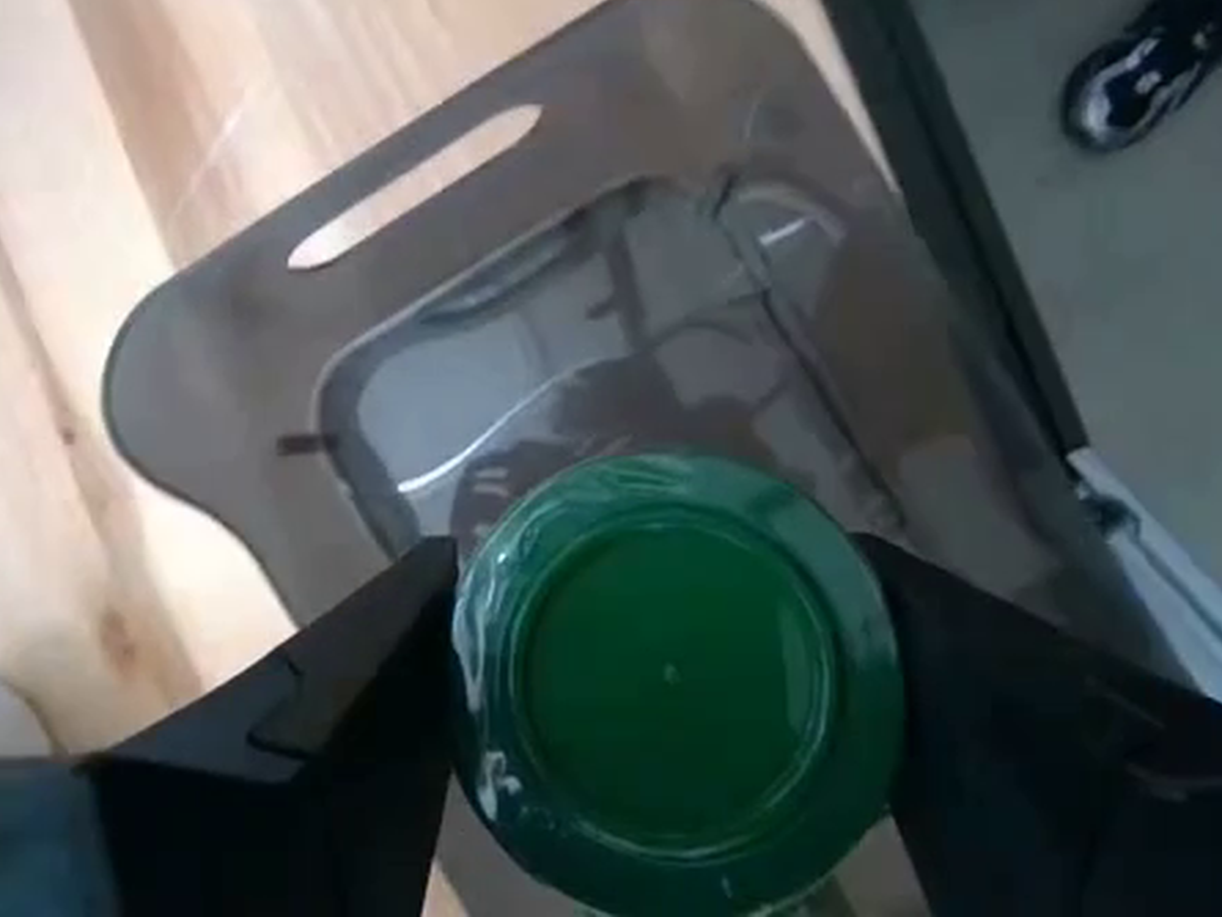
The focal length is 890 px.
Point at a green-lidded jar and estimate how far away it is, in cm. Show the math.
Pixel: (676, 742)
Endpoints: (462, 685), (899, 685)
Apparent size = 899 - 462 = 437 px
Actual size ≈ 4.1 cm
Depth = focal length * actual size / apparent size = 890 * 4.1 / 437 = 8.4 cm
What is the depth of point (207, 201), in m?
0.238
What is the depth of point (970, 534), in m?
0.221
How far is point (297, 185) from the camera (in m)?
0.236
